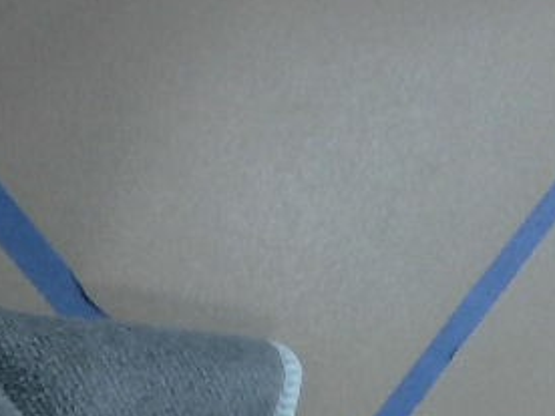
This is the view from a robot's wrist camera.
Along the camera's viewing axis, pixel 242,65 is 10.6 inches out.
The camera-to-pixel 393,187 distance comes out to 11.7 inches.
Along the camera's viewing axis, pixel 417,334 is 11.8 inches out.
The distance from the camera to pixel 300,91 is 11.0 inches.
